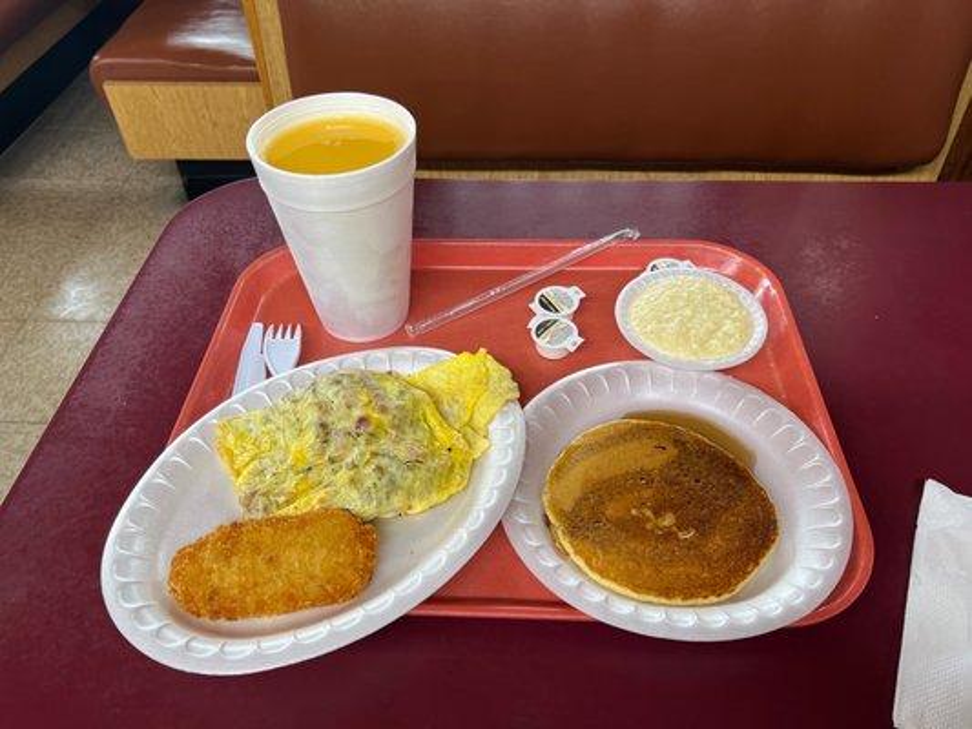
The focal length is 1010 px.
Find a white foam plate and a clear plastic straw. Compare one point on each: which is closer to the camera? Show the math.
White foam plate: at (214, 503), depth ≈ 64.2 cm
Clear plastic straw: at (518, 283), depth ≈ 80.5 cm
Compare the depths: 64.2 < 80.5
Closer: white foam plate
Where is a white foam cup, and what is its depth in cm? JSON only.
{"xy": [345, 219], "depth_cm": 66.1}
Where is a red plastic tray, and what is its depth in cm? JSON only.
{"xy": [533, 372], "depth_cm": 74.2}
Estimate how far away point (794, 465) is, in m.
0.66
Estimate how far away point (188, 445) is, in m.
0.65
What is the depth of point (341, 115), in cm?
70.7
